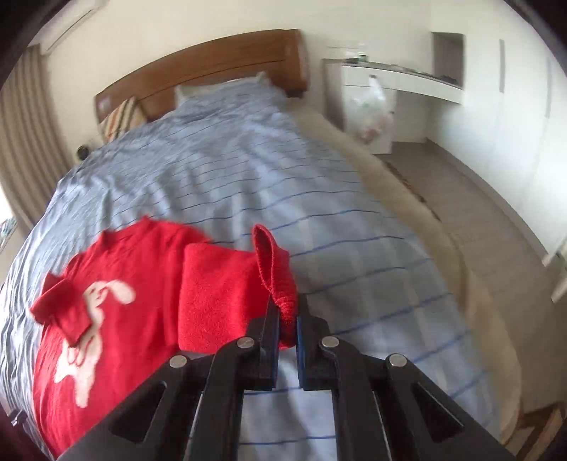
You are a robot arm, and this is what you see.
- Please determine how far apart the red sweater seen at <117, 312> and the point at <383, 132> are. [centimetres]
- 168.9 centimetres
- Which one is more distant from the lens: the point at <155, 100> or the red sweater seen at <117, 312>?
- The point at <155, 100>
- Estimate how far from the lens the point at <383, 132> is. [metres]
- 1.310 metres
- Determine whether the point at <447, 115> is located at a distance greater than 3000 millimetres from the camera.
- No
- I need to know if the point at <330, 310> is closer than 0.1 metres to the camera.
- No
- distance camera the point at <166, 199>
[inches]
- 15.8 inches
